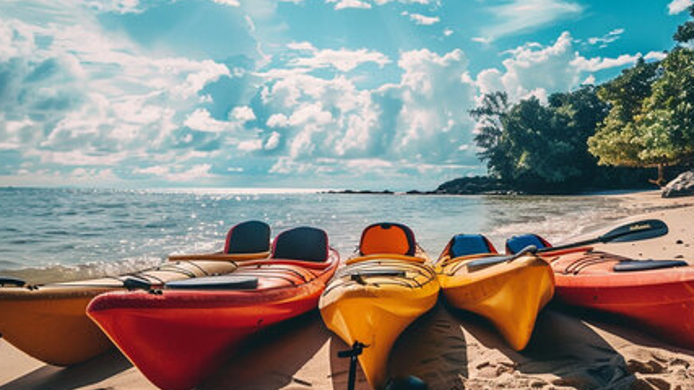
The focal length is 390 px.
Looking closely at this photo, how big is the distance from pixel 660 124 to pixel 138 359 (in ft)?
80.3

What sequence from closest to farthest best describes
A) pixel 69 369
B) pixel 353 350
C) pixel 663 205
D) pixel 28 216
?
pixel 353 350, pixel 69 369, pixel 663 205, pixel 28 216

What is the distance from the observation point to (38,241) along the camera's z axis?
1510 centimetres

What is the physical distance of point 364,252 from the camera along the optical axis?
6.78 meters

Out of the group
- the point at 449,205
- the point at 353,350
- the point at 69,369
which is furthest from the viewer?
the point at 449,205

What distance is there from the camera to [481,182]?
174ft

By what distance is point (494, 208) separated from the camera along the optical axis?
2437cm

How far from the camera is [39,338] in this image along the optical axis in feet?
13.2

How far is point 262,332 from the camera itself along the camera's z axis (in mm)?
4186

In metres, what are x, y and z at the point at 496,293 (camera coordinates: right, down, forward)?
(1.46, 0.94, 3.64)

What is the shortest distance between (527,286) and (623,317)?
119 cm

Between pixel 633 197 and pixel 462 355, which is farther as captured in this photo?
pixel 633 197

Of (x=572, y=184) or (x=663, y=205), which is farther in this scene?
(x=572, y=184)

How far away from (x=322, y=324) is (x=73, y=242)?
517 inches

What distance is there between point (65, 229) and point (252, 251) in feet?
49.7

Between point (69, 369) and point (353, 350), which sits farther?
point (69, 369)

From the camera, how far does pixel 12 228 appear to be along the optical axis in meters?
19.1

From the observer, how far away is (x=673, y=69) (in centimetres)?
1879

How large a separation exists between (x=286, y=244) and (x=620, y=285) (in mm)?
4490

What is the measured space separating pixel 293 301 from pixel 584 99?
45888 millimetres

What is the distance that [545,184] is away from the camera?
1628 inches

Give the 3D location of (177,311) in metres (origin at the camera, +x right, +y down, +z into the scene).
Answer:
(-1.21, 0.85, 3.16)

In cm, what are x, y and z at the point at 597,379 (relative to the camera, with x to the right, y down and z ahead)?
(186, 136, 274)
